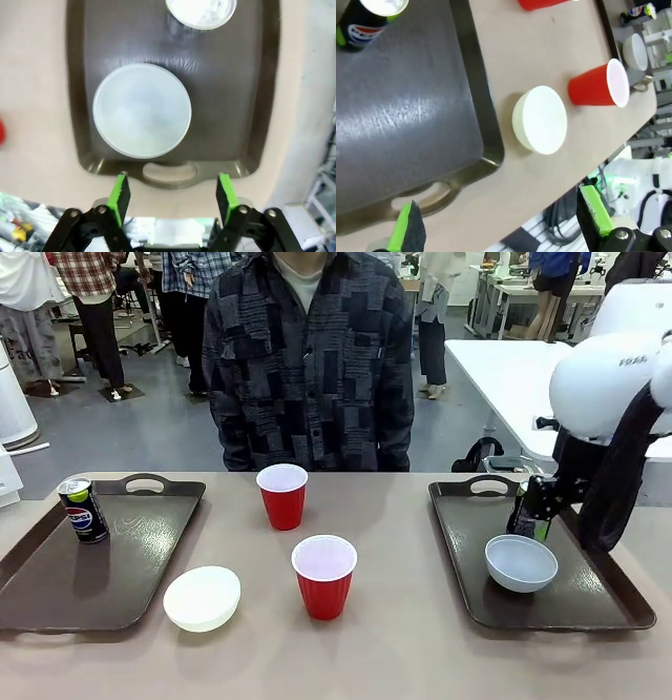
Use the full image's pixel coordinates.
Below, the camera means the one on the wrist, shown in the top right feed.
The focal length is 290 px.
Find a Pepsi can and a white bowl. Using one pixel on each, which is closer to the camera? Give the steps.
Pepsi can: at (372, 5), depth ≈ 23.5 cm
White bowl: at (540, 119), depth ≈ 46.5 cm
Comparison: 23.5 < 46.5
Answer: Pepsi can
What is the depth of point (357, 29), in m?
0.268
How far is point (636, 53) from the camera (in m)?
0.778
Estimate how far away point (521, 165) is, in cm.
48.1
